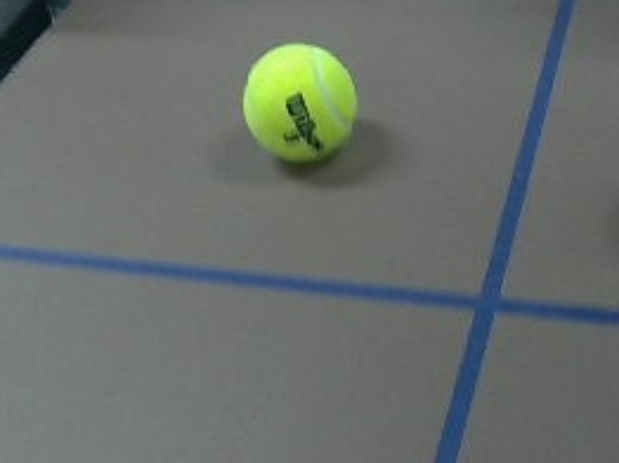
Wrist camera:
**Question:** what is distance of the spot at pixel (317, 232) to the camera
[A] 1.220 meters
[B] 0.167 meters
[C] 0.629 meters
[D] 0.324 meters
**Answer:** C

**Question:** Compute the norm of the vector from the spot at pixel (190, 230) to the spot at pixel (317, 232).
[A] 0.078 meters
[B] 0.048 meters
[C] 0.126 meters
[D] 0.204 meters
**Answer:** A

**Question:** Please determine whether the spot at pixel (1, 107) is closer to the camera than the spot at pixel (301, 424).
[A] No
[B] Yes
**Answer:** A

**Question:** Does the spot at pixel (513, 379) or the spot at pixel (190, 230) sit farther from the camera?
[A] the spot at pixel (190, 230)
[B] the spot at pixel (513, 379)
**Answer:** A

